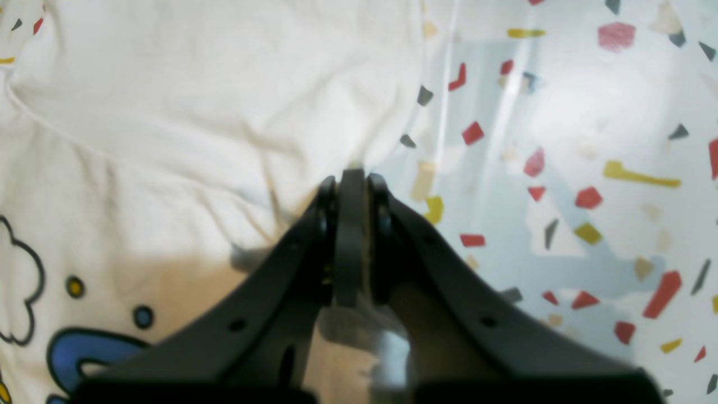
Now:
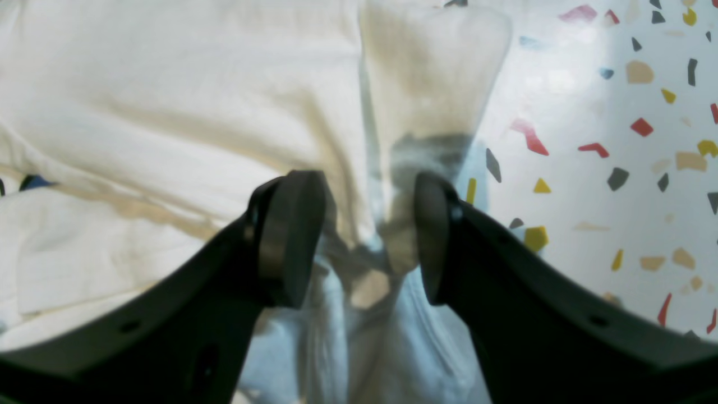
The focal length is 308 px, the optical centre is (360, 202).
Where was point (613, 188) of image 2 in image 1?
out of view
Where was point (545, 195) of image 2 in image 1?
out of view
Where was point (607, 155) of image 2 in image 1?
out of view
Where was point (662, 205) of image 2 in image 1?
out of view
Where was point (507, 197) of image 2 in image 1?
out of view
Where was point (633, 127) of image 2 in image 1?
out of view
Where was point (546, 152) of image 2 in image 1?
out of view
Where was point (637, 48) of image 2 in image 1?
out of view
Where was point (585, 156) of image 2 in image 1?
out of view
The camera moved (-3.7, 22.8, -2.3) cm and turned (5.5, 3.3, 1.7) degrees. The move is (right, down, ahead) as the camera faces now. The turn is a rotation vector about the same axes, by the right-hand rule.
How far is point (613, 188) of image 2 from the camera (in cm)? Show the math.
Match in image 1: out of view, so can't triangulate
Depth by eye: about 13.7 cm
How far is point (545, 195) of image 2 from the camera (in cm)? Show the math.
Match in image 1: out of view, so can't triangulate
Depth by eye: about 13.8 cm
